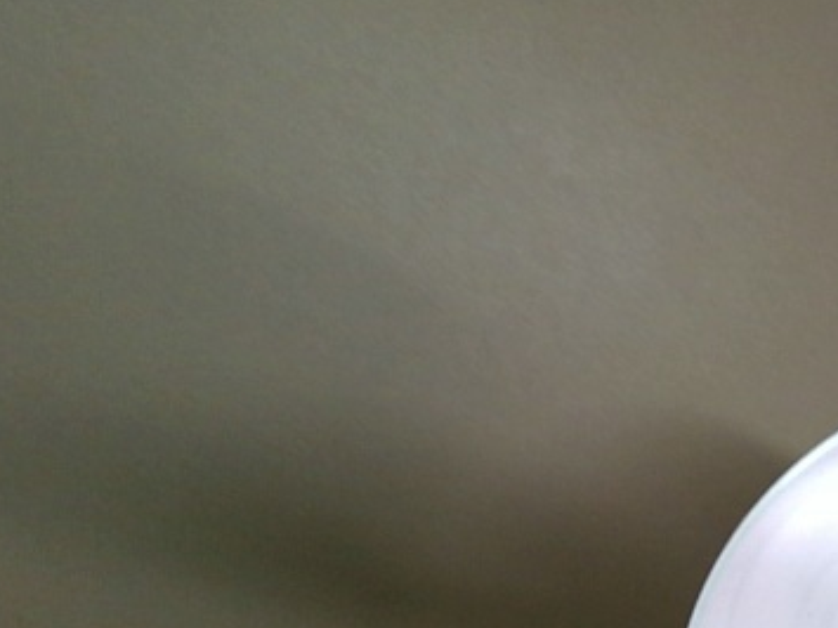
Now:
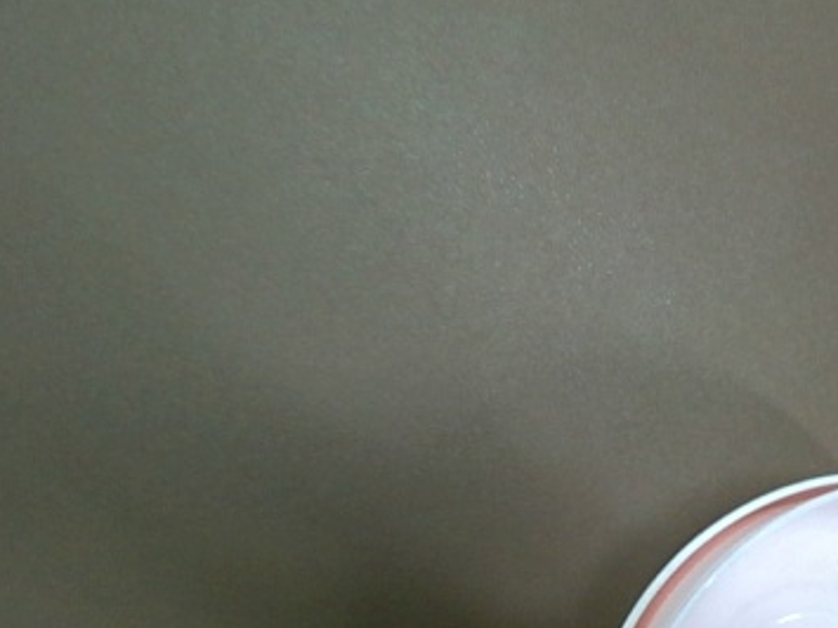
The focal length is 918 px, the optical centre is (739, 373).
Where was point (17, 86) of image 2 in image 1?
[440, 410]
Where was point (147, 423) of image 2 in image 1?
[579, 609]
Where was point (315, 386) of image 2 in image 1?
[677, 553]
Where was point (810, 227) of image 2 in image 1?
out of view
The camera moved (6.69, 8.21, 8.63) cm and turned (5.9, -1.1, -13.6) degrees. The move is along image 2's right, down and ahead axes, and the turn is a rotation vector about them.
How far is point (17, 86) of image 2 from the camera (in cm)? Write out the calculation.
In image 1: (440, 410)
Lens distortion: small
Without the rotation = (440, 410) rotated by (-5.9, 1.1, 13.6) degrees = (446, 434)
Disparity in x = 446 - 17 = 429 px
Pixels from centre = 446 - 739 = -293 px
Depth = (focal length * move right - pixels from centre * move ahead) / disparity = (918 * 6.69 - (-293) * 8.63) / 429 = (6141.42 - (-2528.59)) / 429 = 8670.01 / 429 = 20.2 cm
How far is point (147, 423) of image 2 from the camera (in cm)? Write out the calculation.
In image 1: (579, 609)
Lens distortion: small
Without the rotation = (579, 609) rotated by (-5.9, 1.1, 13.6) degrees = (529, 667)
Disparity in x = 529 - 147 = 382 px
Pixels from centre = 529 - 739 = -210 px
Depth = (focal length * move right - pixels from centre * move ahead) / disparity = (918 * 6.69 - (-210) * 8.63) / 382 = (6141.42 - (-1812.3)) / 382 = 7953.72 / 382 = 20.8 cm
